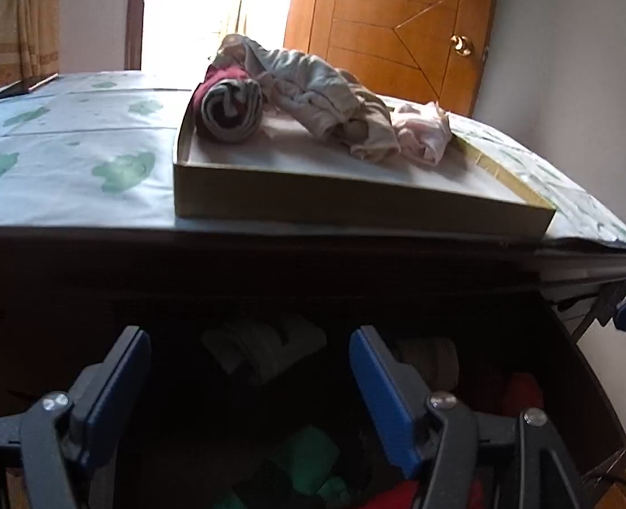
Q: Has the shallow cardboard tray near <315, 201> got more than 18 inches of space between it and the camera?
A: nope
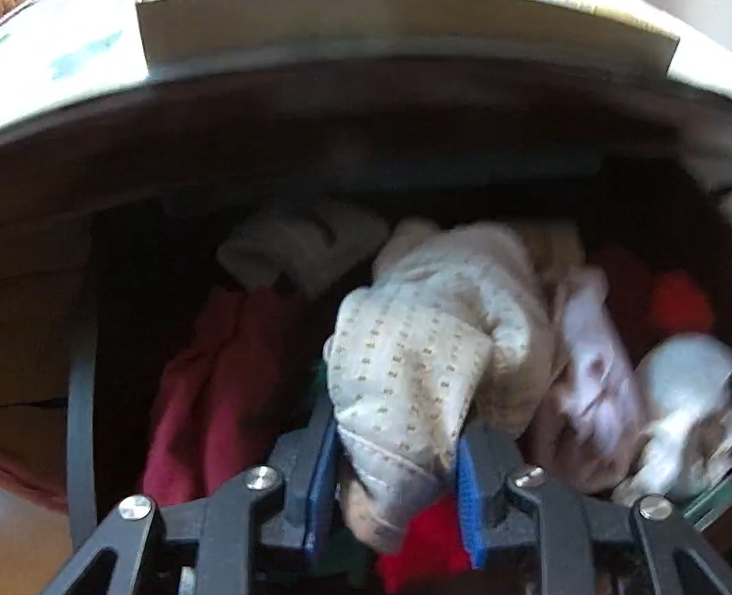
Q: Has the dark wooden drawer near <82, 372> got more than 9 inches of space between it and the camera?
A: nope
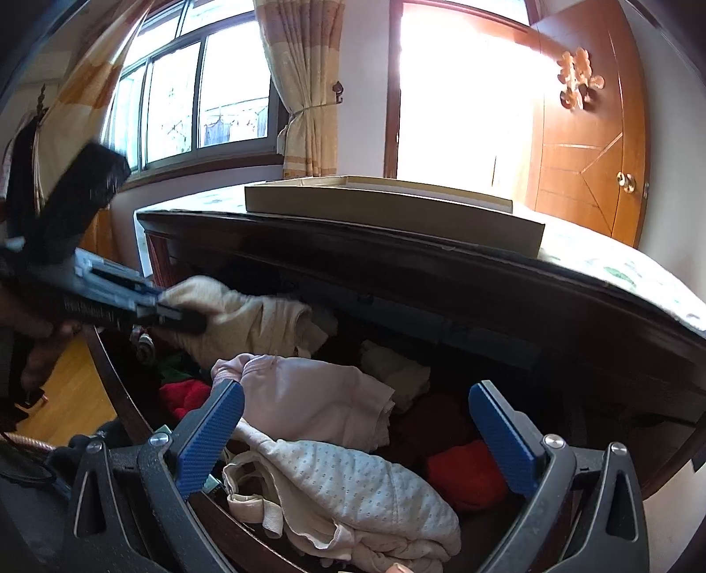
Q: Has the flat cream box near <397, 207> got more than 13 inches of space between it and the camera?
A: nope
